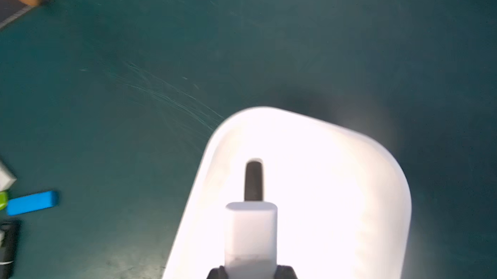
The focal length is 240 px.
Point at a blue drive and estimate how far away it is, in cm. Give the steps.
Pixel: (41, 200)
Endpoints: (6, 208), (57, 197)
Size in pixels = √((57 − 6)² + (208 − 197)²) = 52 px
Physical size ≈ 6.0 cm
Depth = focal length × physical size ÷ size in pixels = 240 × 6.0 ÷ 52 = 27.7 cm
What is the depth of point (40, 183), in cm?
28.0
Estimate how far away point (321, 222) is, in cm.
24.5
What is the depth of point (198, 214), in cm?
20.1
